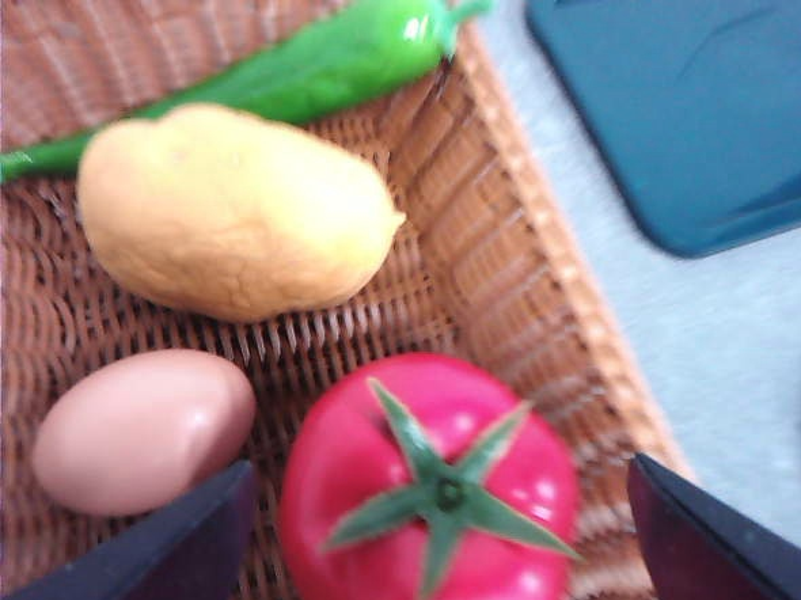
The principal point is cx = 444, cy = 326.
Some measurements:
> vector from the fingertips to the green pepper, camera axes (x forward, y right, z up), in centimetres?
(9.2, -4.9, 11.9)
> How many centimetres is the pale egg from the camera along each axis? The axes are x forward, y right, z up; give signed x, y, z.
(16.9, -8.4, -2.8)
